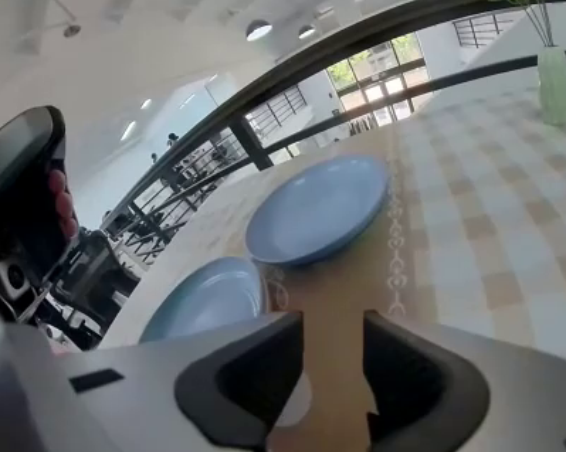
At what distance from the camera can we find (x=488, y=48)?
0.91 m

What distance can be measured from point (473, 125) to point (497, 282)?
1.075 ft

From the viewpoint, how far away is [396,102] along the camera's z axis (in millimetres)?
511

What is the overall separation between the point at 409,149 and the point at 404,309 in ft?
1.00

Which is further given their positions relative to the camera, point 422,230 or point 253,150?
point 253,150

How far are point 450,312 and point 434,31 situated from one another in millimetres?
8003

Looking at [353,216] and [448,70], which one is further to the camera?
[448,70]

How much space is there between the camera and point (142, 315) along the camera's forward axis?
46.9 centimetres

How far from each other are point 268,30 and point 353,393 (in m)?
4.72

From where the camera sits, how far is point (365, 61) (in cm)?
562.1

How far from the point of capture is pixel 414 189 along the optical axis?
257mm

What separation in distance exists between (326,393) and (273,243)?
23.8cm

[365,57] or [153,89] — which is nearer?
[153,89]

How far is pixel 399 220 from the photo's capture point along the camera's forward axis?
0.779 ft

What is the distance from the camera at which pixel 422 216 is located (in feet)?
0.72

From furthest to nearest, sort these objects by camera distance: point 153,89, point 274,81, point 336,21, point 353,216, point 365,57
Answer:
point 365,57, point 336,21, point 153,89, point 274,81, point 353,216

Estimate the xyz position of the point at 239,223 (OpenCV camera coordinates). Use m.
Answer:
(-0.104, -0.006, 0.517)

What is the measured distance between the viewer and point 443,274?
15.9 centimetres

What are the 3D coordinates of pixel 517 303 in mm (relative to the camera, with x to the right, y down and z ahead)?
(172, 66, 99)

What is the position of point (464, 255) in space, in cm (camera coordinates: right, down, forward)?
(16.7, 3.2, 15.5)

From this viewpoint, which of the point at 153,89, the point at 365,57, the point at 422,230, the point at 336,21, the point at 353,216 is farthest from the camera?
the point at 365,57

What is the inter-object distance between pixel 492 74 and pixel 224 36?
593.8cm

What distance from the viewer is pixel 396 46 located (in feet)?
15.88
